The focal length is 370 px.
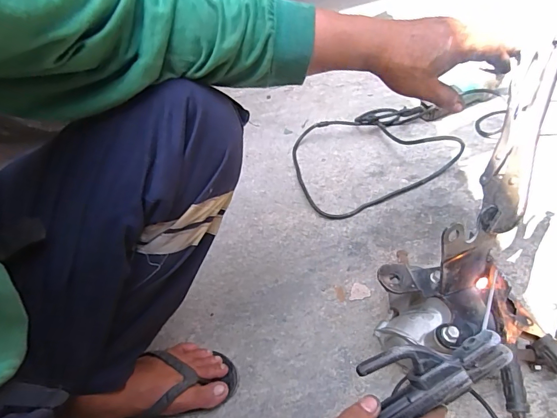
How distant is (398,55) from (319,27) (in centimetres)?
8.1

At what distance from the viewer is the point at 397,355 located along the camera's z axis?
29.0 centimetres

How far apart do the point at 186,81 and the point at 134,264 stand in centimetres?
18.6

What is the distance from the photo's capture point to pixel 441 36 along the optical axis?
367mm

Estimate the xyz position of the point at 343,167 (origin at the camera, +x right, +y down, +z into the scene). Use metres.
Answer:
(0.156, -0.096, 0.883)

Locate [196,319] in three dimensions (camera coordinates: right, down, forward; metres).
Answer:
(-0.134, 0.187, 0.631)

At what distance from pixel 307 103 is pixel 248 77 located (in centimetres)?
82.6

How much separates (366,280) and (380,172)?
1.041 ft

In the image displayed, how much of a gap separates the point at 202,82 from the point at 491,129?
2.724 ft

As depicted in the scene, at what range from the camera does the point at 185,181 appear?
36.2 centimetres

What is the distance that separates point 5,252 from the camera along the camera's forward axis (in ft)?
1.13

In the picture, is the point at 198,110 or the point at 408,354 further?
the point at 198,110

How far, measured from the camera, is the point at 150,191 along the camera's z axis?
0.35 meters

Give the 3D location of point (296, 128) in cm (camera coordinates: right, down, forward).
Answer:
(5.5, -22.0, 106.5)

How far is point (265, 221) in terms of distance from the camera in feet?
2.59

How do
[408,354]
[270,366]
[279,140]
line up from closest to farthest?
[408,354] < [270,366] < [279,140]

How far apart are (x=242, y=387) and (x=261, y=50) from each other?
0.43m

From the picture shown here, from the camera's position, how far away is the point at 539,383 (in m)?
0.44

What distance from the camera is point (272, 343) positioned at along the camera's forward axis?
565 mm

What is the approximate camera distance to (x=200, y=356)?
1.796 ft

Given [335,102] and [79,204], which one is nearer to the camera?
[79,204]

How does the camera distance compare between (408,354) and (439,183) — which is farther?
(439,183)

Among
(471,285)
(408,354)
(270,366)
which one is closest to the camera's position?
(408,354)
